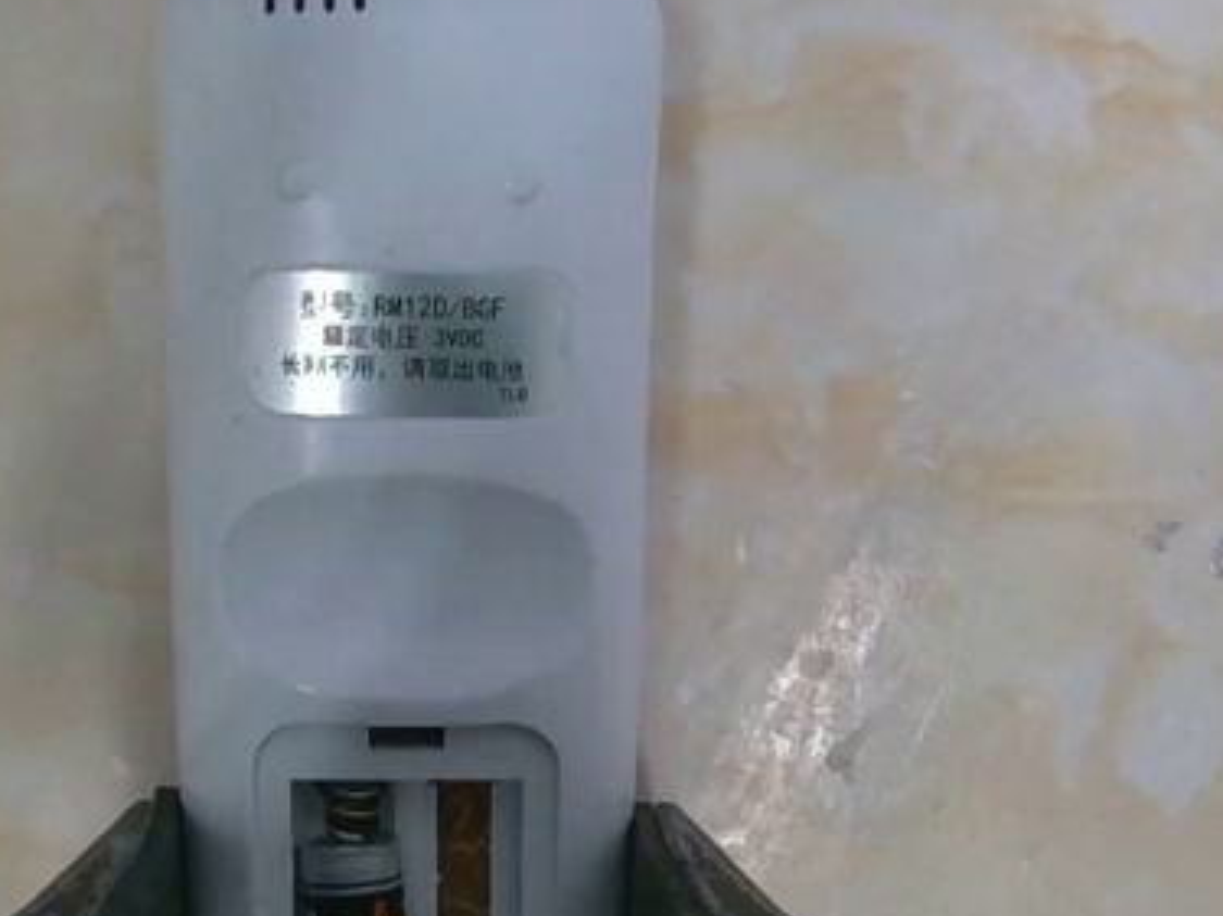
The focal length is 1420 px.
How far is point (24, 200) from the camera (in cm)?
13.6
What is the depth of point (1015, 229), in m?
0.14
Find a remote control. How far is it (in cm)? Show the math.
Location: (409, 497)
Edges: (177, 638), (640, 638)
Apparent size = 640 - 177 = 463 px
Physical size ≈ 4.3 cm
Distance = focal length * physical size / apparent size = 1420 * 4.3 / 463 = 13.2 cm
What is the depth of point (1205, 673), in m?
0.15
